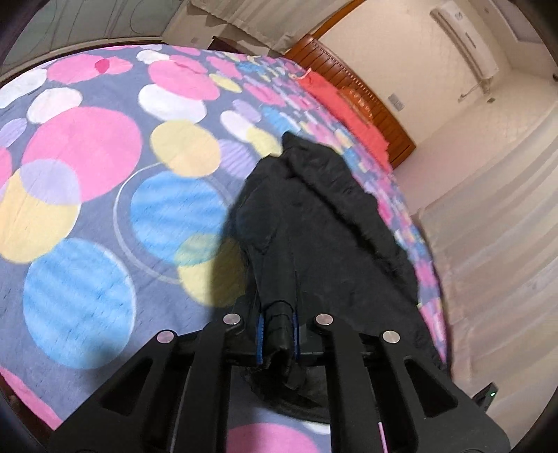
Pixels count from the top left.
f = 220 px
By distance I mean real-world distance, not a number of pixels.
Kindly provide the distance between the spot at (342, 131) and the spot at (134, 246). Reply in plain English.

Roughly 120.1 centimetres in a straight line.

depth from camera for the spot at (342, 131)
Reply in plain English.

I'd say 110.1 centimetres.

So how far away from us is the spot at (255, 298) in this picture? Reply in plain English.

Depth: 9.6 centimetres.

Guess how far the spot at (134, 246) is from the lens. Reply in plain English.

Around 14.5 centimetres.

